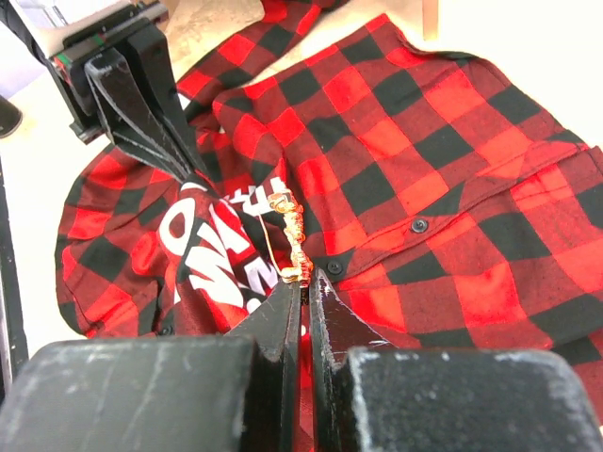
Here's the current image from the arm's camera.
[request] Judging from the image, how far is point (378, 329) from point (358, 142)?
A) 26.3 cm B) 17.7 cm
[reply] B)
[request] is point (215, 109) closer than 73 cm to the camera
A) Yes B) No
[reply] A)
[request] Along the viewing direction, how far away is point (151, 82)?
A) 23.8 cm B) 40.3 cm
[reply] A)
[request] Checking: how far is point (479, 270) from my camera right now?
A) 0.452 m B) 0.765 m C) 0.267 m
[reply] C)
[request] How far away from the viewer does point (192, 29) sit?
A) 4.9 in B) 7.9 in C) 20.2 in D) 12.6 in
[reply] C)
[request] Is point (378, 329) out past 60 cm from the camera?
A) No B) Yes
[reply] A)
